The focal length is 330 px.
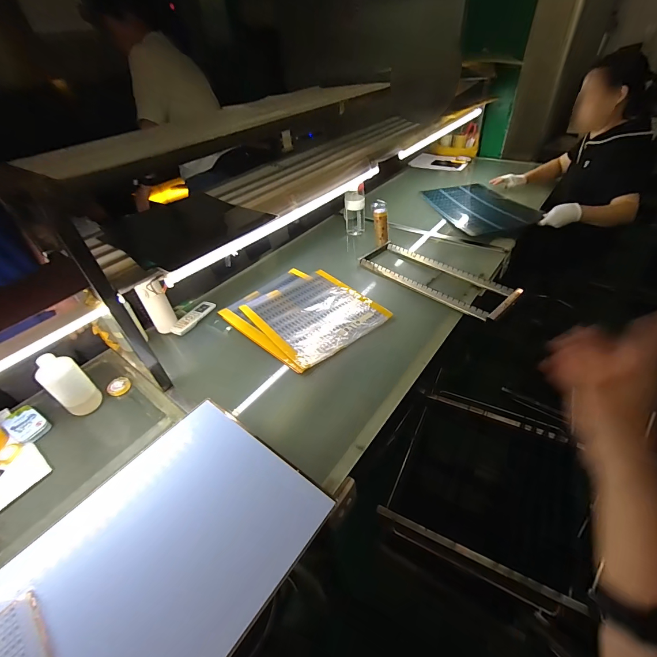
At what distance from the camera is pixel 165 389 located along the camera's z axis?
872mm

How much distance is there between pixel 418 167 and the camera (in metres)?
2.27

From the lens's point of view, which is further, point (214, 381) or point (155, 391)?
point (214, 381)

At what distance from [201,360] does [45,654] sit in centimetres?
73.5

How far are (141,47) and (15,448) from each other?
1541 mm

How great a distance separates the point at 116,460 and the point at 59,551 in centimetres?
18.5

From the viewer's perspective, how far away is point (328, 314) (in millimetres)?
1072

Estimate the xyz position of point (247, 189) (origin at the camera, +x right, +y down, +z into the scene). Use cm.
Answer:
(-25.8, -44.2, 105.9)

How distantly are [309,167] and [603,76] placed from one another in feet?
4.00

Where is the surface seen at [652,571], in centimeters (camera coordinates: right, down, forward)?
(24.2, 18.2, 24.8)

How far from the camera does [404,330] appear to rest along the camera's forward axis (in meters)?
0.96

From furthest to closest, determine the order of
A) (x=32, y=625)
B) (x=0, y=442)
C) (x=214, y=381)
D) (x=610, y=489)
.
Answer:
1. (x=214, y=381)
2. (x=0, y=442)
3. (x=32, y=625)
4. (x=610, y=489)

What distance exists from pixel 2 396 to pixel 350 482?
3.047ft

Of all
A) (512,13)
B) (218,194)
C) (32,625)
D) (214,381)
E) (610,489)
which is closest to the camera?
(610,489)

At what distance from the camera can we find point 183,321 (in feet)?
3.44

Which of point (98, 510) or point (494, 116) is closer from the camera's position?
point (98, 510)

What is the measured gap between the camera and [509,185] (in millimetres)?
1791

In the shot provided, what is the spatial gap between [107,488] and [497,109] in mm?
2728

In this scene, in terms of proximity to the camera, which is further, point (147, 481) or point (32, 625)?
point (147, 481)

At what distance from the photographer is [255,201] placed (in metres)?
0.97

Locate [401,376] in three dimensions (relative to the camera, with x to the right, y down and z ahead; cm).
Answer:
(18.9, 12.3, 86.1)

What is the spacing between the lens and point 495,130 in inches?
87.14

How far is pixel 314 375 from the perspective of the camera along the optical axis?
885 millimetres
